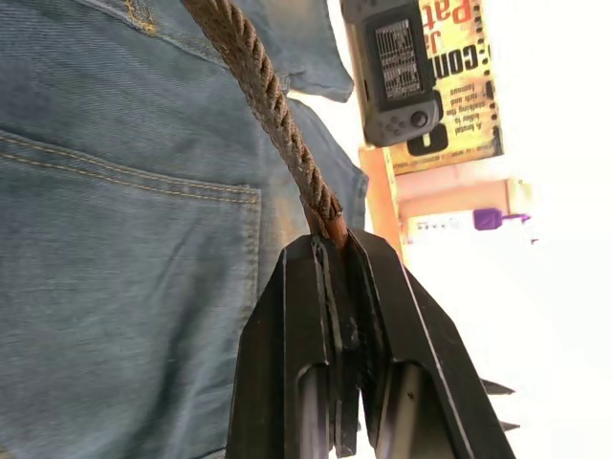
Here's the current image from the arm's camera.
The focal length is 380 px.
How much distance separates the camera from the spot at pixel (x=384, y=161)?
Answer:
About 19.7 inches.
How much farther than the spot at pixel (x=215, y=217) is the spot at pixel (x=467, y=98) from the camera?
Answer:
About 11.8 inches.
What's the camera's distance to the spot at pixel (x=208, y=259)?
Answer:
About 8.7 inches.
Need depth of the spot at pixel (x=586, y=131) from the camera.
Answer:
About 19.4 inches.
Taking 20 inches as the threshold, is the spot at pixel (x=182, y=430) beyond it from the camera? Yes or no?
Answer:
No.
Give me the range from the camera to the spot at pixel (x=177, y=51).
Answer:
About 8.4 inches.
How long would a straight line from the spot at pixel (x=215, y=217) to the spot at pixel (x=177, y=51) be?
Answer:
About 3.9 inches.
